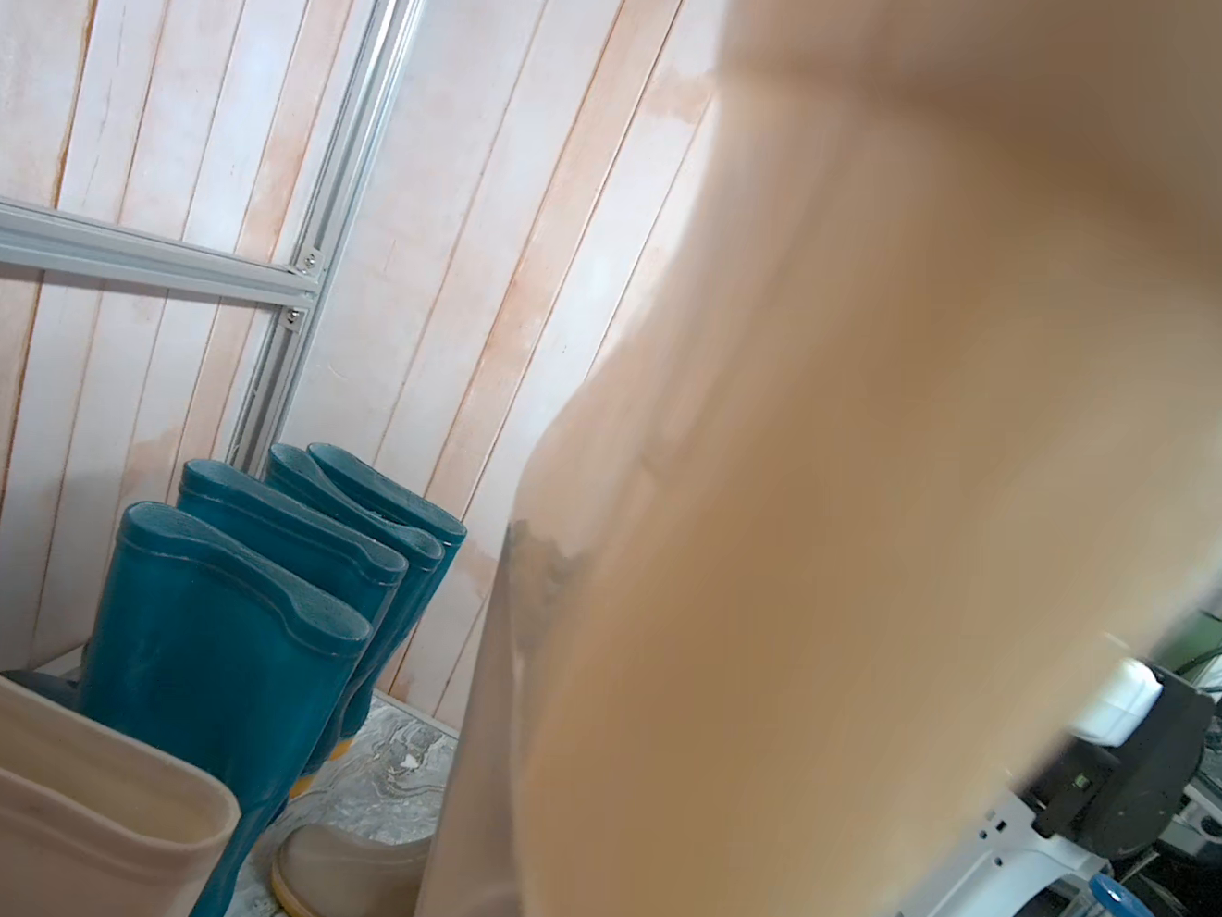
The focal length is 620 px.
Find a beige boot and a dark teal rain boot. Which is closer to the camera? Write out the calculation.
Beige boot: at (342, 881), depth ≈ 47.9 cm
Dark teal rain boot: at (226, 650), depth ≈ 36.7 cm
Compare the depths: 36.7 < 47.9
Closer to the camera: dark teal rain boot
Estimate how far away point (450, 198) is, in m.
0.692
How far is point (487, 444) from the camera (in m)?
0.756
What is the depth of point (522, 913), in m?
0.086
